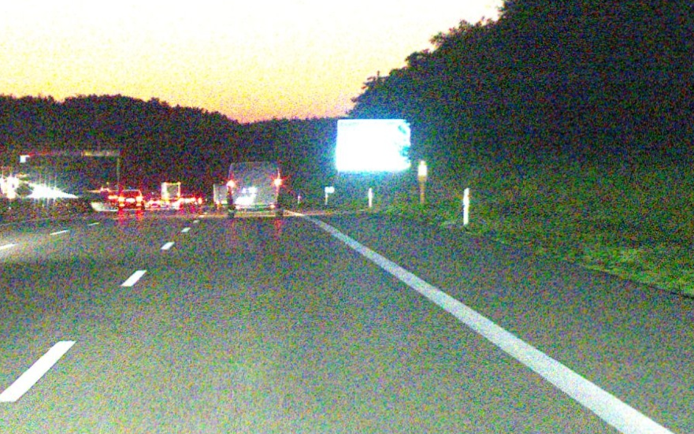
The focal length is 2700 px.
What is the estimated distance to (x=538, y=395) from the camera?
60.7 ft

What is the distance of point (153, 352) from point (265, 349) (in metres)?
0.98

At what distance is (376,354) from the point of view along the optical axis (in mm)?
22270

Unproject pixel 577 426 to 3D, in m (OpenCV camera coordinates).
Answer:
(1.38, 1.25, 16.30)

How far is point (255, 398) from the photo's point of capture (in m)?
18.1

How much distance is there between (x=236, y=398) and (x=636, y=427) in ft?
9.84

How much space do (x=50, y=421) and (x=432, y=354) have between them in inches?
253

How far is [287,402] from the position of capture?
698 inches

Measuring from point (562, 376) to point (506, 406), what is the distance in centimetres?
269

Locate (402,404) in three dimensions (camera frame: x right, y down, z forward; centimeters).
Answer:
(36, 121, 1767)

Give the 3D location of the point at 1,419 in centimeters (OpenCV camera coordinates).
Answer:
(-210, 122, 1638)

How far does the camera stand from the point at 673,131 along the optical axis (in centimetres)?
7855

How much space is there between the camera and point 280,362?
21.2 metres

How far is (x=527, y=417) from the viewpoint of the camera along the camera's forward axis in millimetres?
16795

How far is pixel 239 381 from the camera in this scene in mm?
19413

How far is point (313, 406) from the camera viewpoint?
56.8 ft

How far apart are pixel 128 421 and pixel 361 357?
18.3ft

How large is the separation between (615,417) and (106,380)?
4235 millimetres
